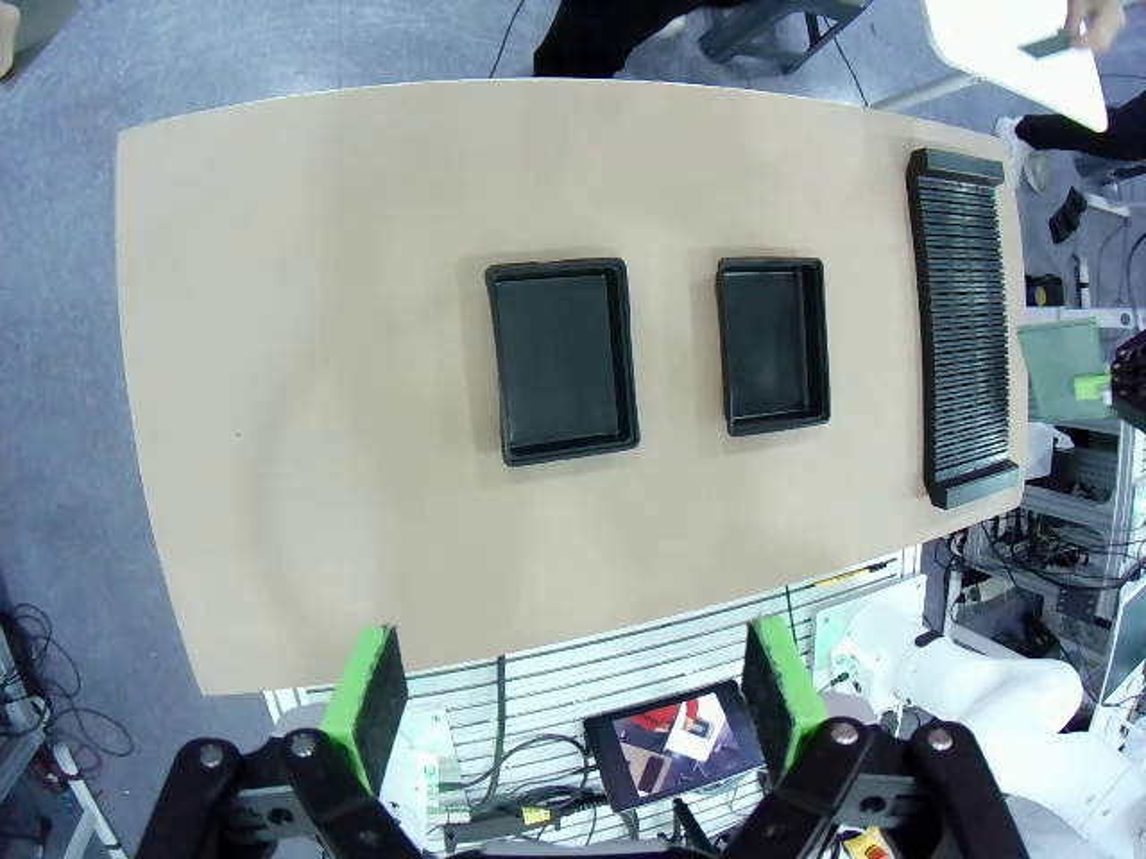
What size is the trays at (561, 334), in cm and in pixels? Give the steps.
Physical span ≈ 19.0 cm
Edges: (554, 261), (573, 457)
Apparent span = √((573 - 554)² + (457 - 261)²) = 197 px
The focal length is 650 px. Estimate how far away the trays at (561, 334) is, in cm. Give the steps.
Depth = focal length × physical span / apparent span = 650 × 19.0 / 197 = 62.7 cm
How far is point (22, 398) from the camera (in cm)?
117.2
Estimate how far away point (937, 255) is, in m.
0.735
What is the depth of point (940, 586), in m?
2.053
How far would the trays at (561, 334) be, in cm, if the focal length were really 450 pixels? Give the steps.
Depth = focal length × physical span / apparent span = 450 × 19.0 / 197 = 43.4 cm
